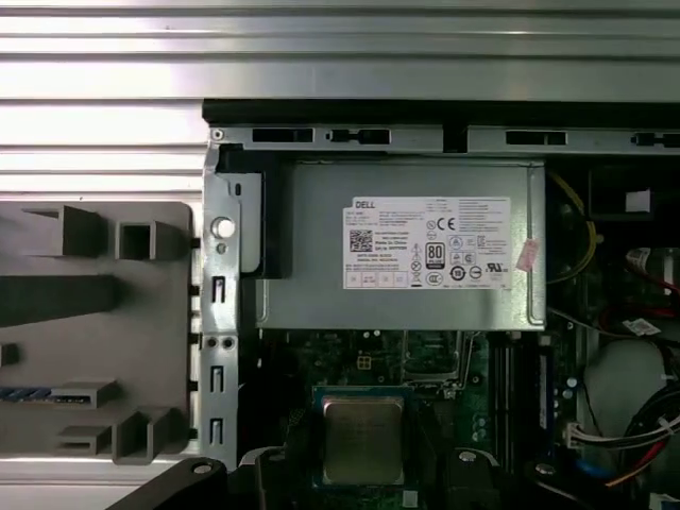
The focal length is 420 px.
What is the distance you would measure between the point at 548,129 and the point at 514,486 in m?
0.149

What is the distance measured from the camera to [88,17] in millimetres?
358

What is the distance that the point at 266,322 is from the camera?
0.632 ft

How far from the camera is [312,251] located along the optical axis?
0.193 m

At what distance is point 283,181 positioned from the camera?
0.191m

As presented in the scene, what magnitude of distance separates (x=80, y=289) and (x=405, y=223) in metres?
0.247

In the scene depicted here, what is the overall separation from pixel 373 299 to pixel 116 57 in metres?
0.327

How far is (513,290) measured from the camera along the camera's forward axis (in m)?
0.192

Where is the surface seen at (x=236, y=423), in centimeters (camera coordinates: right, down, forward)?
(-4.4, 6.9, 17.7)

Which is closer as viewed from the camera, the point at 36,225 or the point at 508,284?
the point at 508,284

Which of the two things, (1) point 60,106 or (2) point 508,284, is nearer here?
(2) point 508,284

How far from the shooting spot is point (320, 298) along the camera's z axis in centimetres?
19.3

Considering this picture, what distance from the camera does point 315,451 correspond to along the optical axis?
0.487 ft

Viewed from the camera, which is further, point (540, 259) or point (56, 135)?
point (56, 135)

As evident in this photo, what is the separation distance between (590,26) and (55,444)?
0.553m

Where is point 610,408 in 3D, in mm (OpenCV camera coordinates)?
(223, 123, 343)

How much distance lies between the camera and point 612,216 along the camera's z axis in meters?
0.195

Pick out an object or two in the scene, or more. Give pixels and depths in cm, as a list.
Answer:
- grey power supply box [404, 244]: 19.3 cm
- green motherboard [361, 364]: 32.5 cm
- cpu [361, 438]: 14.9 cm
